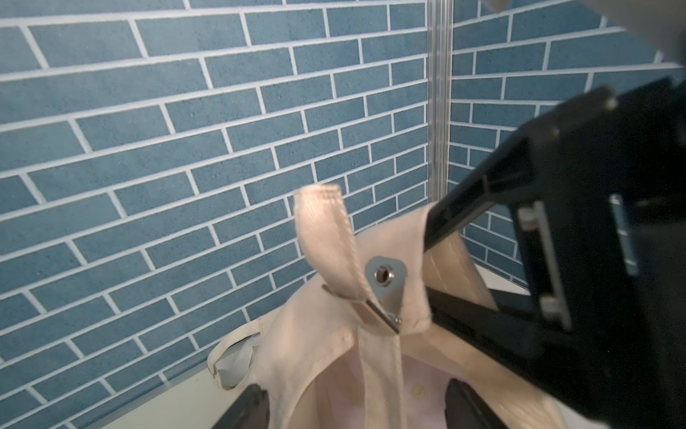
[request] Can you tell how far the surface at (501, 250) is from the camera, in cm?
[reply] 58.6 centimetres.
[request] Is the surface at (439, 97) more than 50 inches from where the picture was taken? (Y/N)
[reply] N.
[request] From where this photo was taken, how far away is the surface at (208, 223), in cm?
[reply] 44.6 centimetres.
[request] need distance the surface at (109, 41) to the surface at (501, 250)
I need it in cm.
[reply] 69.9 centimetres.
